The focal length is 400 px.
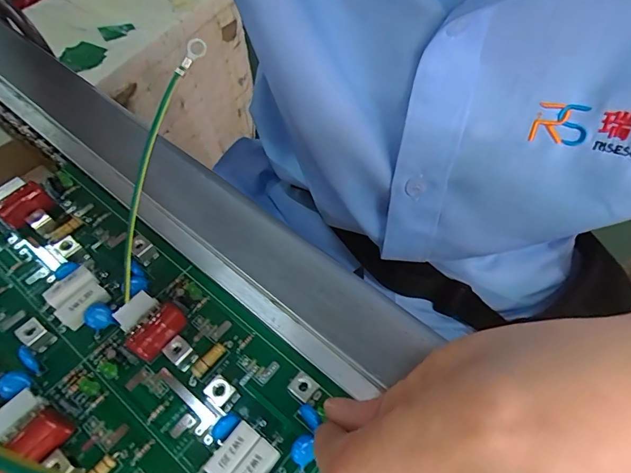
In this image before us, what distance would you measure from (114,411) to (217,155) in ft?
3.18

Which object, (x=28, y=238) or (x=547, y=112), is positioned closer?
(x=547, y=112)

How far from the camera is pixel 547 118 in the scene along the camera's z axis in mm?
180

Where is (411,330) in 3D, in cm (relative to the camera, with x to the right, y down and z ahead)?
(4.3, 4.3, 18.0)

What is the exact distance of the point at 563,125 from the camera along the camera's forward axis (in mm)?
180

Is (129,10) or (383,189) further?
(129,10)

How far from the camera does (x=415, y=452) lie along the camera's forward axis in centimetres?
10.1

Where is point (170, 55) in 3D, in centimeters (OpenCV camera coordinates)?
(-28.7, -35.7, 79.7)

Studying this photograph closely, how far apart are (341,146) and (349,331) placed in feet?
0.31

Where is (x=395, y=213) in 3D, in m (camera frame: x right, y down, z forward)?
(0.045, -0.013, 0.228)

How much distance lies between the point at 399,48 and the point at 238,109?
38.44 inches

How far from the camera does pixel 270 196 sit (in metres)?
0.40

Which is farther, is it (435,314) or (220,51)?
(220,51)

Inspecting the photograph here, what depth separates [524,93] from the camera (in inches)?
7.04

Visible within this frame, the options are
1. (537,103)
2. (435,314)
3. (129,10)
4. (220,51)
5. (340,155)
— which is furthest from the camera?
(220,51)

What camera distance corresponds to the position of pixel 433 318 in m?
0.34

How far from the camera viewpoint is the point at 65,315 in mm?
185

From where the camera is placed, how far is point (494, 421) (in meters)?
0.09

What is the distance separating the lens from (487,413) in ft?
0.31

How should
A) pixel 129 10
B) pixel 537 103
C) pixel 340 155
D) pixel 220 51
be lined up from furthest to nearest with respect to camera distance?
pixel 220 51 > pixel 129 10 > pixel 340 155 > pixel 537 103

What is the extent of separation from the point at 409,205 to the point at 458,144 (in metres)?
0.04

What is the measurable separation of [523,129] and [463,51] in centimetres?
4.7

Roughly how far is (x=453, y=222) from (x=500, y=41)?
0.09m
